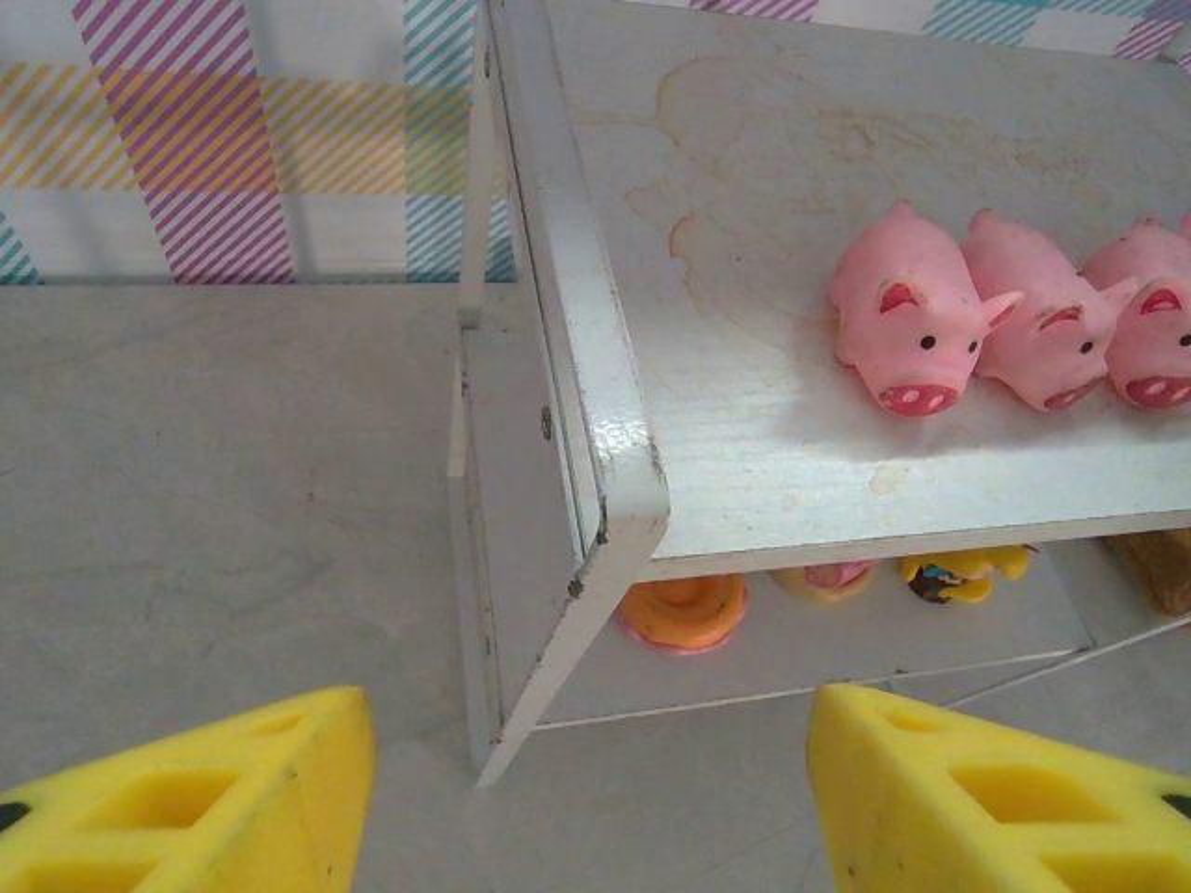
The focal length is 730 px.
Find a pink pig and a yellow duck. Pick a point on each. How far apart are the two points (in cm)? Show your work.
Pink pig: pixel (916, 320), depth: about 15.4 cm
Yellow duck: pixel (940, 577), depth: about 33.3 cm
Difference in the image plane: about 12.7 cm
Depth difference = 33.3 - 15.4 = 17.9 cm
Straight-line distance = sqrt(difference in the image plane^2 + depth difference^2) = sqrt(12.7^2 + 17.9^2) = 21.9 cm
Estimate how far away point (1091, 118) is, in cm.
26.4
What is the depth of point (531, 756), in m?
0.429
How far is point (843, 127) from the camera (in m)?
0.229
